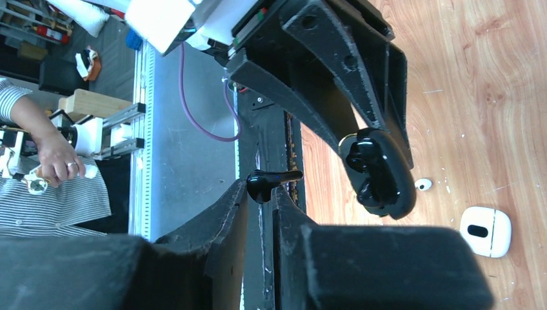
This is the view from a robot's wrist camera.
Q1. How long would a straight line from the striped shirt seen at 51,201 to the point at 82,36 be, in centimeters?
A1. 407.3 cm

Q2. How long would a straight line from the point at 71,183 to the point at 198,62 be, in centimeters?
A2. 57.5 cm

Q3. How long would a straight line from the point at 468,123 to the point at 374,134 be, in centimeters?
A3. 27.7 cm

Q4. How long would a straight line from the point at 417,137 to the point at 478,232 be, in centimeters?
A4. 13.5 cm

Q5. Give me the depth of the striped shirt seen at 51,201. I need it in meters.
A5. 0.815 m

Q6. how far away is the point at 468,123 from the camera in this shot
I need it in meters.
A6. 0.347 m

